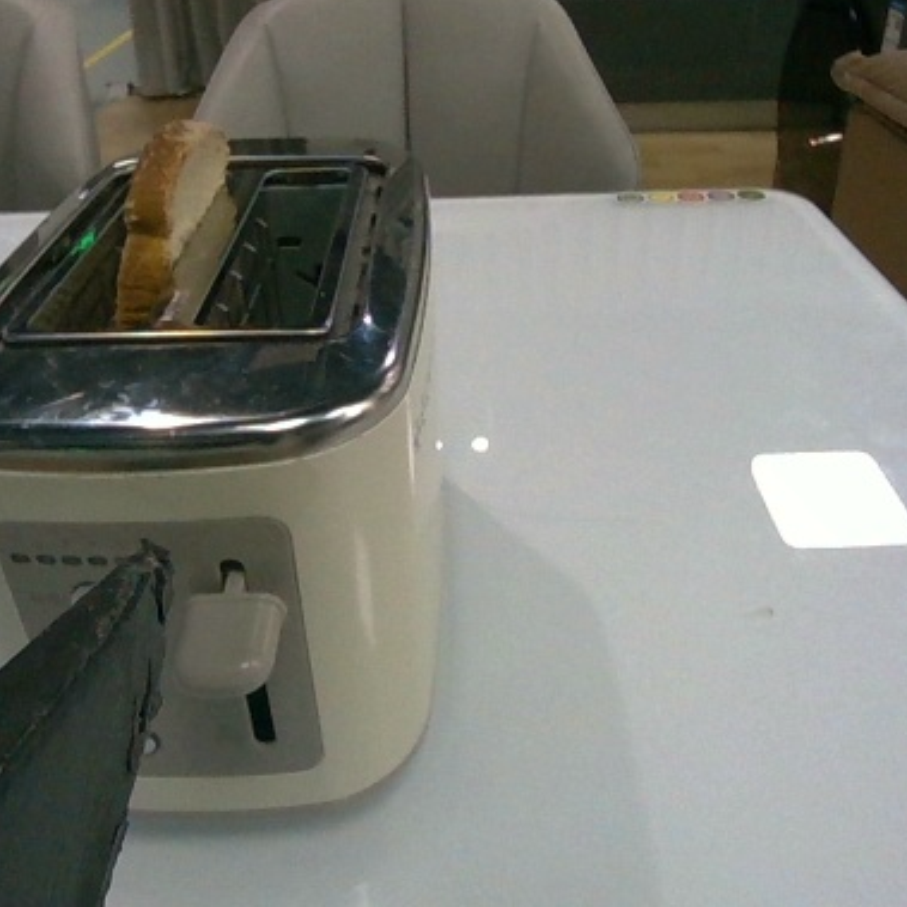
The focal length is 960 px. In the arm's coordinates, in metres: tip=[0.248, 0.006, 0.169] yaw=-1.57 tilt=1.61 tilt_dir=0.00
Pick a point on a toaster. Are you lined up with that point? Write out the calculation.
Toaster: at (190, 479)
Spot straight below the gripper: below the image
Offset right in the image ≈ -0.076 m
Offset up in the image ≈ 0.126 m
Image right, in the arm's axes = (cos(yaw), sin(yaw)) = (cos(-1.57), sin(-1.57)) = (0.001, -1.000)
Image up, in the arm's axes = (-sin(yaw), cos(yaw)) = (1.000, 0.001)
Move = offset right × image right + offset up × image up = -0.076 × (0.001, -1.000) + 0.126 × (1.000, 0.001) = (0.126, 0.076) m
New position = tip + move = (0.248, 0.006) + (0.126, 0.076) = (0.374, 0.082) m
Distance to move = √(0.126² + 0.076²) = 0.147 m
Lined up (within 0.02 m)? 0.147 ≥ 0.02, so no
